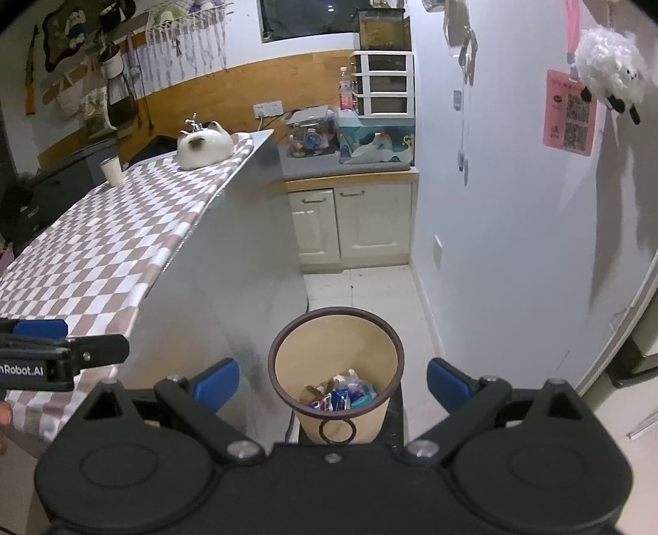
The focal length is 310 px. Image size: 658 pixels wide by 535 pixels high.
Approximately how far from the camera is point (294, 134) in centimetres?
133.3

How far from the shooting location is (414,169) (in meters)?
1.231

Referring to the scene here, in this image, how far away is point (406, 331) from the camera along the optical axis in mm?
1238

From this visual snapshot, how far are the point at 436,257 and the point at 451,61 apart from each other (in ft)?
2.258

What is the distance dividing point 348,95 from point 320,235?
69.8cm

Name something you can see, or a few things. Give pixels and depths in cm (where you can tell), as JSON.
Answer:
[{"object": "fluffy sheep toy", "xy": [609, 66]}, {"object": "pink card", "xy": [570, 113], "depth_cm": 23.9}]

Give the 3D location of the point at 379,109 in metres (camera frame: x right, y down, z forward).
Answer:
(0.177, -0.718, 1.093)

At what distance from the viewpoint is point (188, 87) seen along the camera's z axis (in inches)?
55.58

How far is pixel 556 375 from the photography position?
0.384 m

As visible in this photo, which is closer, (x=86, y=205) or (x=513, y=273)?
(x=513, y=273)

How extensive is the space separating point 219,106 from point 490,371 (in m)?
1.874

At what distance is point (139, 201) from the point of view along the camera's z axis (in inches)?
25.02

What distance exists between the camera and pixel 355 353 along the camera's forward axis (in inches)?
27.63

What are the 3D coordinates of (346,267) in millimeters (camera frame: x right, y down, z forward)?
(53, -93, 1565)

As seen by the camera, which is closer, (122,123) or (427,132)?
(427,132)

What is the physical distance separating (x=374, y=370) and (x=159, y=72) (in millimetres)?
2026

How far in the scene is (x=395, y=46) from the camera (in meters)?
0.922

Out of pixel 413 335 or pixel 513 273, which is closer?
pixel 513 273
